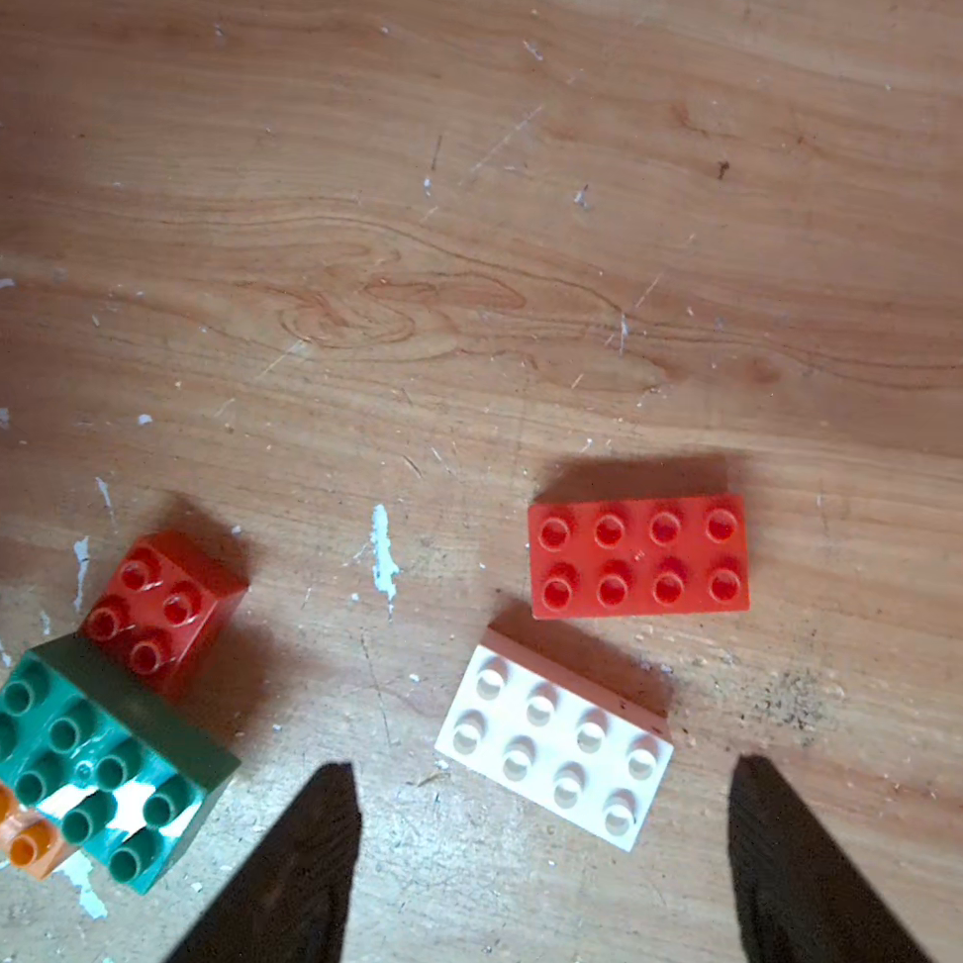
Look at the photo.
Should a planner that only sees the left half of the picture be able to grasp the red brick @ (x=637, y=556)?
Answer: no
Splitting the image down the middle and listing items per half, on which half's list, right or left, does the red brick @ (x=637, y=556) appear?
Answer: right
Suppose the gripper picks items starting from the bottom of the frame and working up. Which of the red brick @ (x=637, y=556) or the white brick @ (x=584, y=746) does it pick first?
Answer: the white brick
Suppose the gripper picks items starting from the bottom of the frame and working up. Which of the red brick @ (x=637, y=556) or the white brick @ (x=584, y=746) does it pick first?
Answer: the white brick
